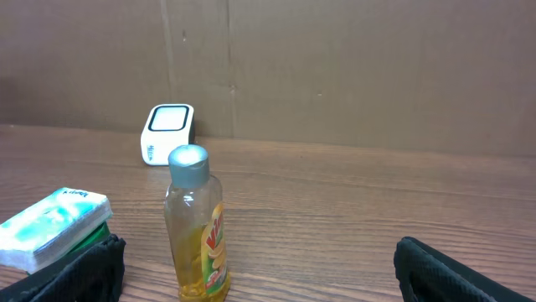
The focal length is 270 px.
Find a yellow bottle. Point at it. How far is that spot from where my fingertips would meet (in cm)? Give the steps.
Where the fingertips would meet: at (264, 249), depth ≈ 9.5 cm
Yellow bottle: at (194, 205), depth ≈ 21.6 cm
Ahead = object depth - fingertip depth = 21.6 - 9.5 = 12.1 cm
Right of the fingertips ≈ -5.6 cm
Down from the fingertips ≈ 0.9 cm
Distance = √(ahead² + right² + down²) = √(12.1² + (-5.6)² + 0.9²) = 13.4 cm
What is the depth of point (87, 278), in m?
0.075
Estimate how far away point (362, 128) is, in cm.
59.9
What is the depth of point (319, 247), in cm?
33.7
